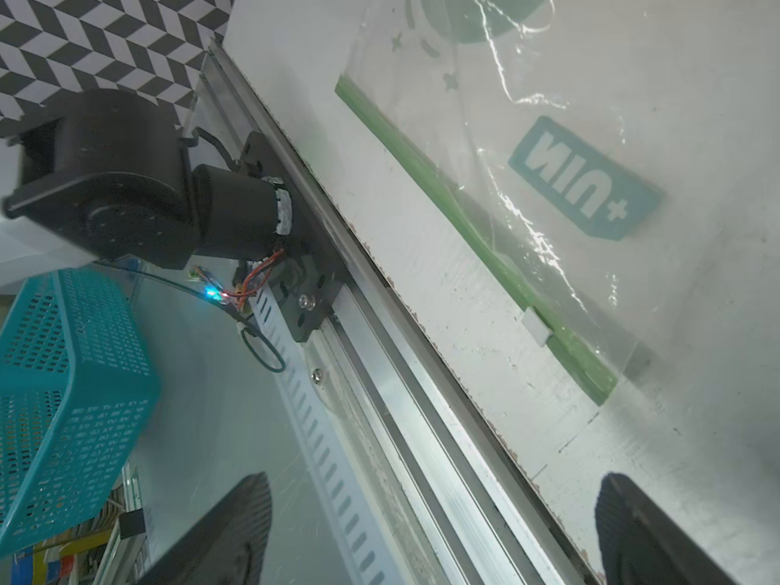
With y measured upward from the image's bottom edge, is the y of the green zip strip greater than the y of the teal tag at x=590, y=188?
no
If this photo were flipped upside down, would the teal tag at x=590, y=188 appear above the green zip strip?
no
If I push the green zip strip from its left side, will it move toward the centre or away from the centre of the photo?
away from the centre
